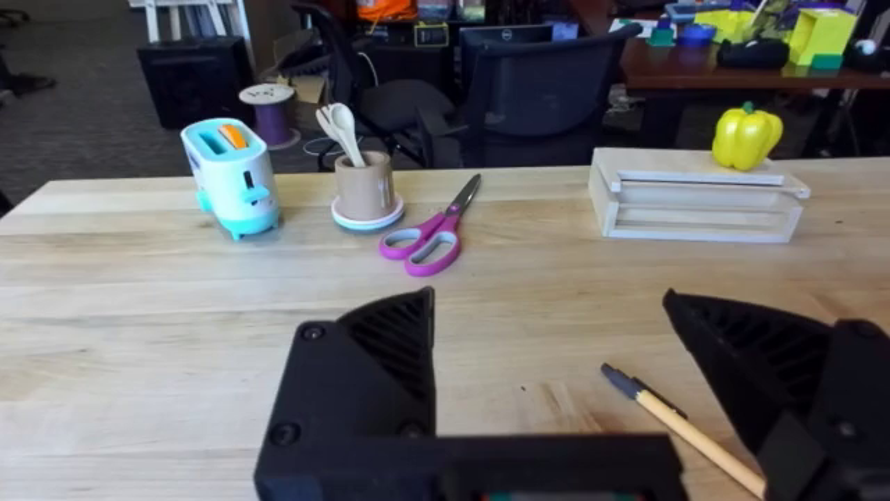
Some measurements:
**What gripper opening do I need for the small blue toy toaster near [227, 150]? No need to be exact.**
Approximately 7 cm

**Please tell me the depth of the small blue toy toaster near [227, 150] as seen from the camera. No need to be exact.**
Approximately 49 cm

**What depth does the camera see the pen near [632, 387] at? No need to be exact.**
Approximately 34 cm

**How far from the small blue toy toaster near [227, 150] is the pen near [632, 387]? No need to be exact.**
Approximately 41 cm

